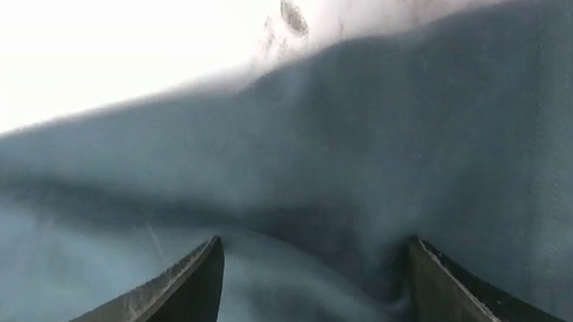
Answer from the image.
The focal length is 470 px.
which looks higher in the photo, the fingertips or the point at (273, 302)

the fingertips

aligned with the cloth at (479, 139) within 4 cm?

no

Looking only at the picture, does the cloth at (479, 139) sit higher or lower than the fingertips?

higher

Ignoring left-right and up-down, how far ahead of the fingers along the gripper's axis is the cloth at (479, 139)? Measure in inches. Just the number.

0.6

